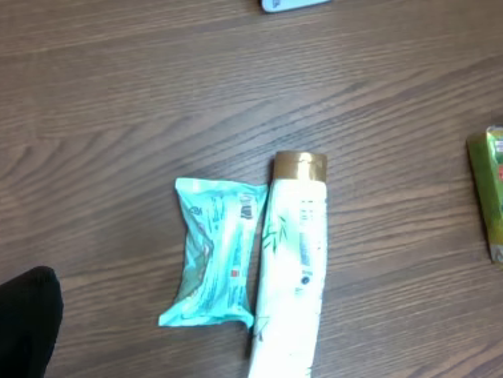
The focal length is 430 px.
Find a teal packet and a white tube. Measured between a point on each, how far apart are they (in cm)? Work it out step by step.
Teal packet: at (220, 204), depth: about 38.0 cm
White tube: at (294, 226), depth: about 36.9 cm
Gap across the image: about 6.7 cm
Depth gap = 38.0 - 36.9 = 1.1 cm
Distance = sqrt(gap across the image^2 + depth gap^2) = sqrt(6.7^2 + 1.1^2) = 6.8 cm
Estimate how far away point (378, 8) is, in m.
0.48
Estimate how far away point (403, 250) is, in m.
0.43
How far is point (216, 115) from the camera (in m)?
0.43
